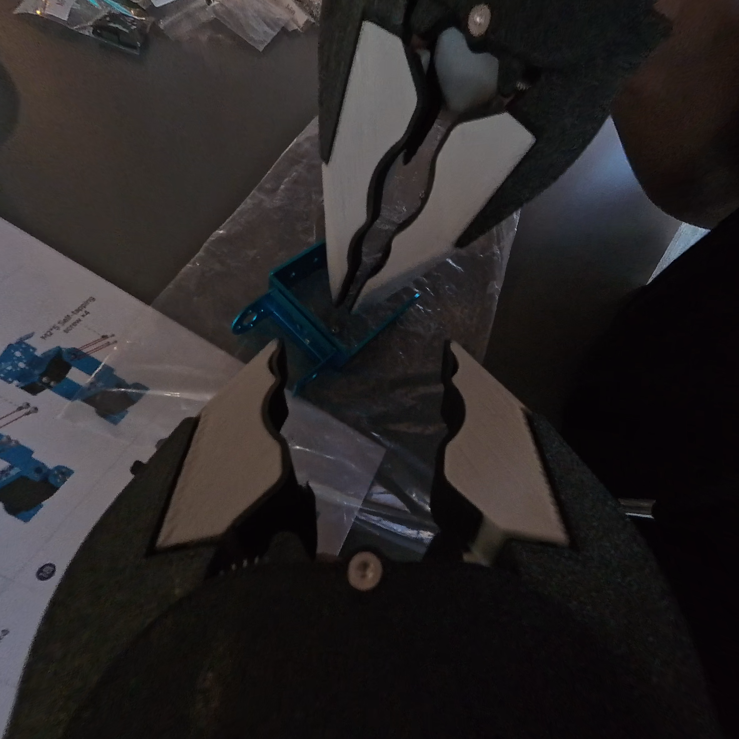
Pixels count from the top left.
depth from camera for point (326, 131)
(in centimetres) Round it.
11 cm.
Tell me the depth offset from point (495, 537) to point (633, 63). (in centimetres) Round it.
2 cm.
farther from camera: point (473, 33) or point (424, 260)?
Point (424, 260).
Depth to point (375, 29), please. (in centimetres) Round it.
9 cm.
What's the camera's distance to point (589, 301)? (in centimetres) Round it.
26 cm.
